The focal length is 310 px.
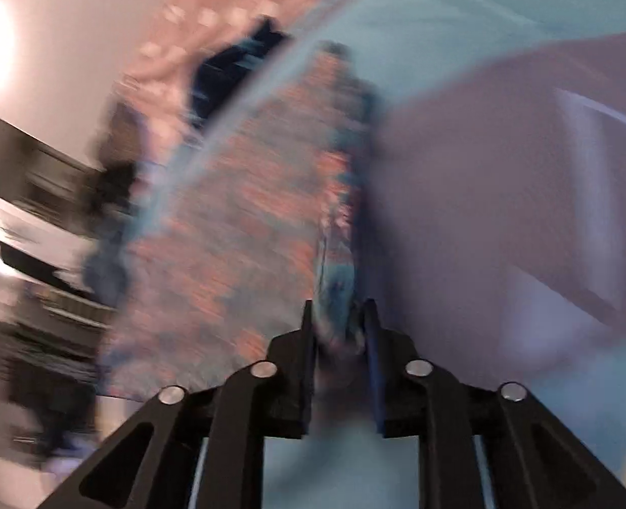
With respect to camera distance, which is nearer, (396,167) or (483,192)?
(483,192)

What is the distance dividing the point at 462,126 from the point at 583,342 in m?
0.12

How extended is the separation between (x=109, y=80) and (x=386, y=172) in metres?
1.71

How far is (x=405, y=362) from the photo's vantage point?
8.7cm

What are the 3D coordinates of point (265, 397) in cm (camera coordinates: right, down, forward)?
(-1.4, 3.9, 7.8)

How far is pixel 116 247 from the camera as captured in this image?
3.334 feet

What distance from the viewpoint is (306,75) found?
0.29 metres

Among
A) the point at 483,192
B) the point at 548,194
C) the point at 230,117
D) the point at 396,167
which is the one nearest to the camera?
the point at 548,194

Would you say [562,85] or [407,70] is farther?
[407,70]

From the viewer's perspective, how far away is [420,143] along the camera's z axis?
0.519 feet

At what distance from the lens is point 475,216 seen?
12.3 cm

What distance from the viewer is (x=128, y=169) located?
124.6 cm

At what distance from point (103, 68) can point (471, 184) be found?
1.77 meters

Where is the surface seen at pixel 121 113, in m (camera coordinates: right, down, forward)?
(-0.977, -0.669, 1.215)

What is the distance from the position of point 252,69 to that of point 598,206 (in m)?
0.54

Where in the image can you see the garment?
(255, 215)

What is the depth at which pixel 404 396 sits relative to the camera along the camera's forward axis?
2.93 inches

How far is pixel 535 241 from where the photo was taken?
10.1cm
